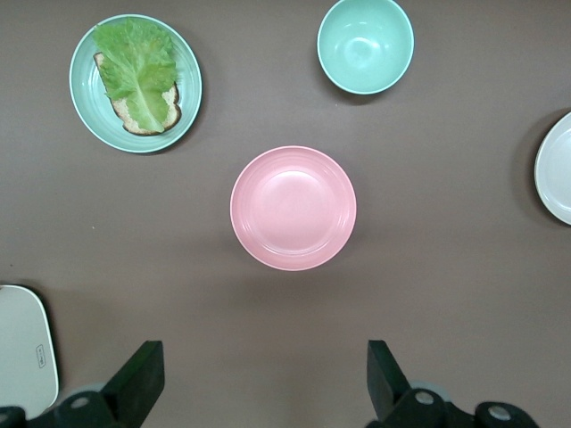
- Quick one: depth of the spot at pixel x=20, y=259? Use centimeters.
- 58.3 centimeters.
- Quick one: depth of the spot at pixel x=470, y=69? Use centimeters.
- 52.9 centimeters.
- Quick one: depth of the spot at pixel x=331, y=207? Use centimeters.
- 55.9 centimeters.
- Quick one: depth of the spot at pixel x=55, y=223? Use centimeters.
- 57.3 centimeters.
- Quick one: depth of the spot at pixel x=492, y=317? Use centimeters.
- 59.1 centimeters.
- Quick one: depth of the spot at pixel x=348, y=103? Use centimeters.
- 54.0 centimeters.
